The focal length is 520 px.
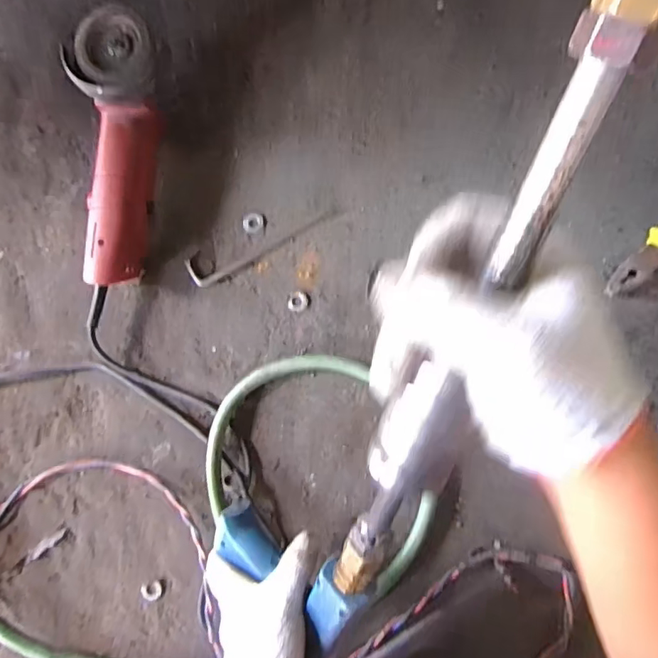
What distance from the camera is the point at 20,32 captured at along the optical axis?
63.5 cm

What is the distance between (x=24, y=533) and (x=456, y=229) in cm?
61.1

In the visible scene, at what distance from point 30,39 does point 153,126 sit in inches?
9.20

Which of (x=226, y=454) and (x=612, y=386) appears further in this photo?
(x=226, y=454)

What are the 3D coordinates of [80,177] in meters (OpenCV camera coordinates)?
(-0.298, -0.182, 0.621)

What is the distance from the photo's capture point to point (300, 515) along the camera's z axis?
0.562m

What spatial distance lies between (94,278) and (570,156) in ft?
1.656

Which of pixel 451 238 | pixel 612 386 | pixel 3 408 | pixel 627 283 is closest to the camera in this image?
pixel 612 386

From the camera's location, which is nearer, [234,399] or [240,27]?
[234,399]

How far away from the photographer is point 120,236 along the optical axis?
0.553 meters

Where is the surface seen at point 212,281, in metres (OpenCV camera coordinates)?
(-0.134, -0.055, 0.591)

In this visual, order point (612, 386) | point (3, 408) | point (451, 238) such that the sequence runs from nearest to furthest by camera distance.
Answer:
point (612, 386) < point (451, 238) < point (3, 408)

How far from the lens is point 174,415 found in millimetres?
587

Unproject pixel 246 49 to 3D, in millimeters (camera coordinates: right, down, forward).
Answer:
(-98, -332, 615)

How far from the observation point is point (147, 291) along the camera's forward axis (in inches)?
23.50

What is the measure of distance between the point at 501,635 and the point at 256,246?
0.494 meters

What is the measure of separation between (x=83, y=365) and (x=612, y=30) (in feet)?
1.933

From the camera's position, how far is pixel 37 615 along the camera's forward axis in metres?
0.587

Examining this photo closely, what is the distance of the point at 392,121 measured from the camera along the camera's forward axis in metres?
0.597

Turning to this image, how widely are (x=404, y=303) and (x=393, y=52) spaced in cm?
50.4

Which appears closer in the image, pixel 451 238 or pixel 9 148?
pixel 451 238

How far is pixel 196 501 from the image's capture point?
576mm

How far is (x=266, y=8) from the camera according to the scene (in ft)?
2.038
